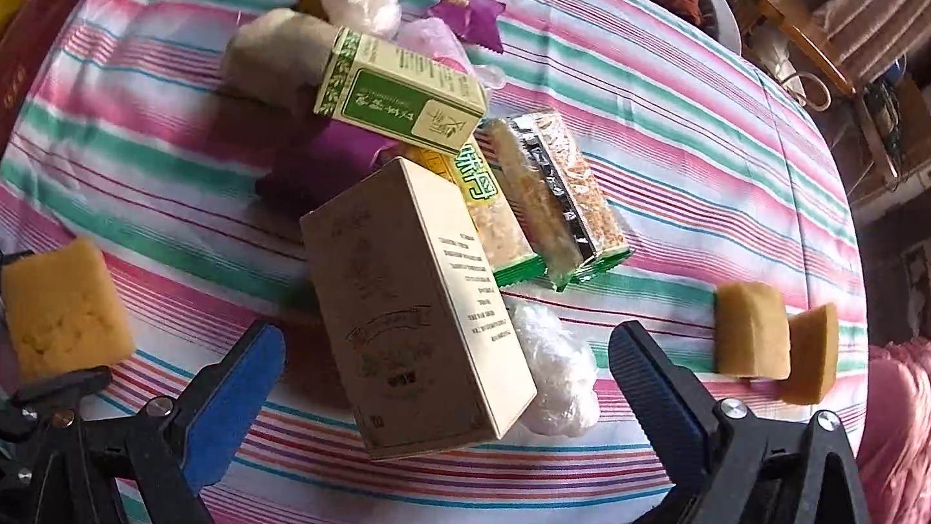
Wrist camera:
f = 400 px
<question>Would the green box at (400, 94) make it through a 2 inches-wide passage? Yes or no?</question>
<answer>yes</answer>
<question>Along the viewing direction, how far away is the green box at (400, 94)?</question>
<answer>The depth is 159 millimetres.</answer>
